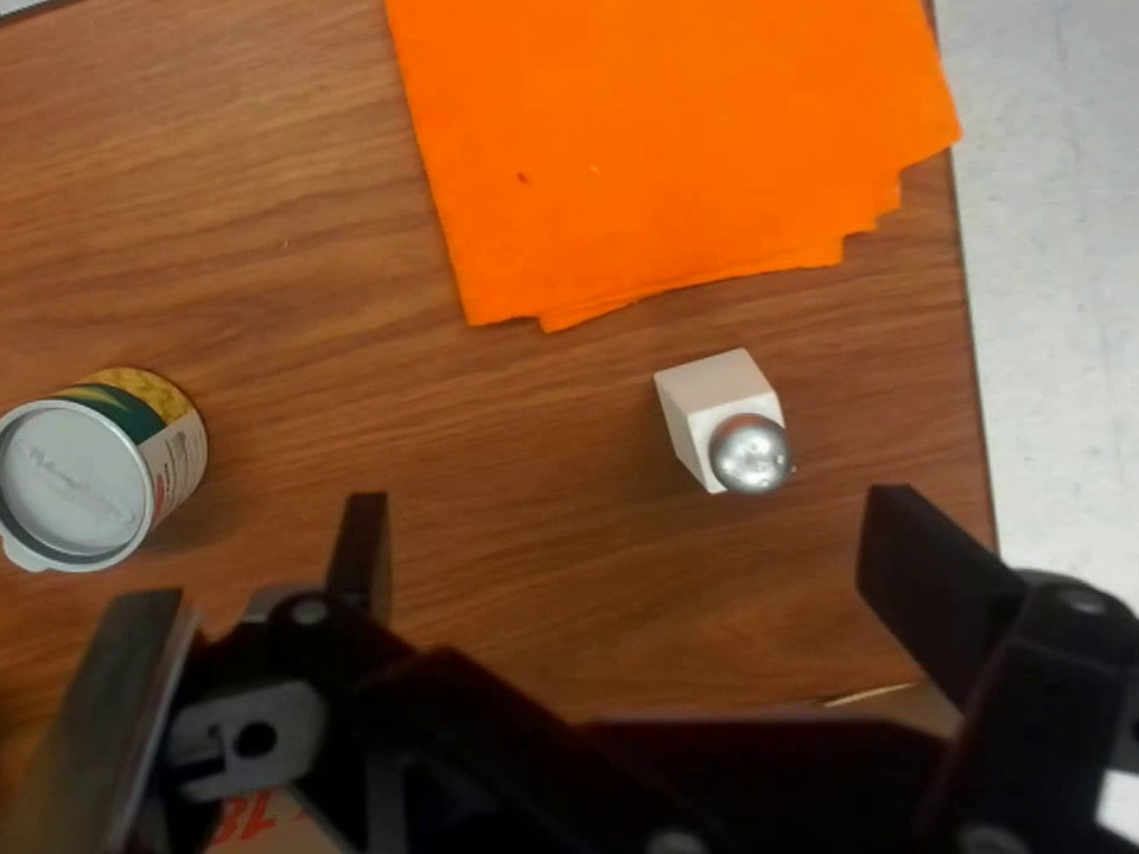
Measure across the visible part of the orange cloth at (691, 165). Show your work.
True size ≈ 17.5 cm
Opposite edges: (425, 165), (908, 165)
Apparent size = 908 - 425 = 483 px
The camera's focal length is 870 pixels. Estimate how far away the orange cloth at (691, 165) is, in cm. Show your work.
Distance from the camera = focal length * true size / apparent size = 870 * 17.5 / 483 = 31.5 cm
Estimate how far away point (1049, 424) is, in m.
1.082
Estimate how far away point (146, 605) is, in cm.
10.8
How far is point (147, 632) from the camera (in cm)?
10.4
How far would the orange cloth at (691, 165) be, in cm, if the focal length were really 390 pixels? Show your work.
Distance from the camera = focal length * true size / apparent size = 390 * 17.5 / 483 = 14.1 cm
